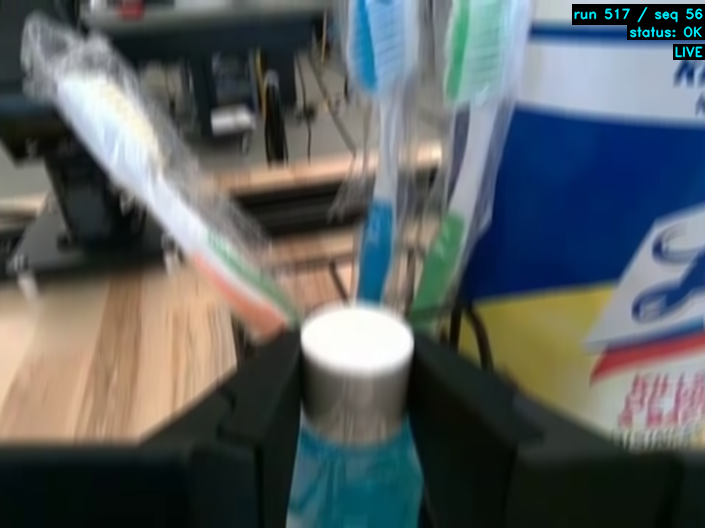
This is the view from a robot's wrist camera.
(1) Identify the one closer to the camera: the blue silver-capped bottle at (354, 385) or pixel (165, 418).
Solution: the blue silver-capped bottle at (354, 385)
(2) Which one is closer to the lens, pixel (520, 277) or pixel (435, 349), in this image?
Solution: pixel (435, 349)
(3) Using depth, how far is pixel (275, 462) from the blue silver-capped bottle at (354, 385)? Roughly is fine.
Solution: 2 cm
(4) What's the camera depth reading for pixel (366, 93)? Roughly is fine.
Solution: 12 cm
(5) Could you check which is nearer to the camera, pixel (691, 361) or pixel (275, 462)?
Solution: pixel (275, 462)
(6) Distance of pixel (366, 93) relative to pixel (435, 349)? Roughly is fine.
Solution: 7 cm
